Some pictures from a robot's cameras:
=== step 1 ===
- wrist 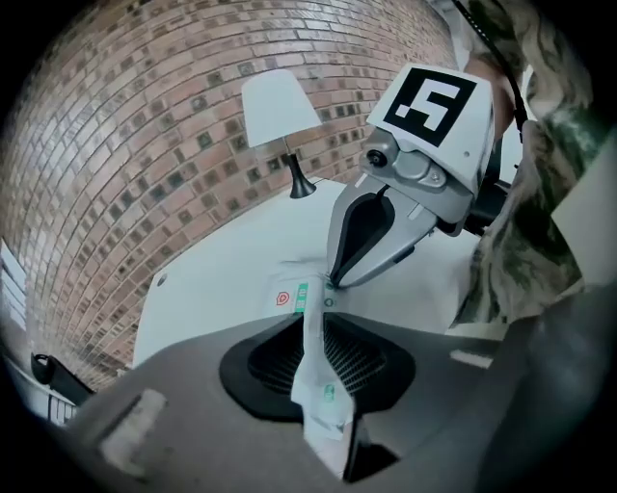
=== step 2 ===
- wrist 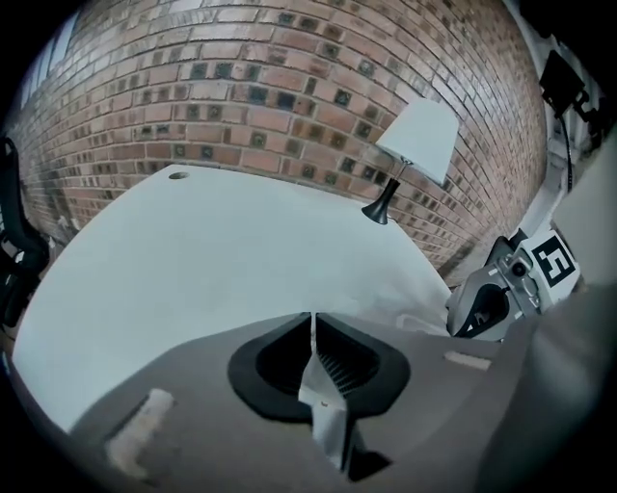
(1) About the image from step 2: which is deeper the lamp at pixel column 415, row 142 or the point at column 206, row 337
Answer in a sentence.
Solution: Comparing the point at column 206, row 337 and the lamp at pixel column 415, row 142, the more distant object is the lamp at pixel column 415, row 142.
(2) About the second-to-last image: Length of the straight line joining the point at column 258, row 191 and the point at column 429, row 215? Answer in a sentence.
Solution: Taking depth into account, the point at column 258, row 191 and the point at column 429, row 215 are 538 mm apart.
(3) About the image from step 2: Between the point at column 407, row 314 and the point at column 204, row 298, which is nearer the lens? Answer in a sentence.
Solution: From the camera's viewpoint, the closer of the point at column 204, row 298 and the point at column 407, row 314 is the point at column 204, row 298.
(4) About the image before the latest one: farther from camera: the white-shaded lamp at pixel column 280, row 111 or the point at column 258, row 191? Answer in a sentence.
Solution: Of the two, the white-shaded lamp at pixel column 280, row 111 and the point at column 258, row 191, the farther is the point at column 258, row 191.
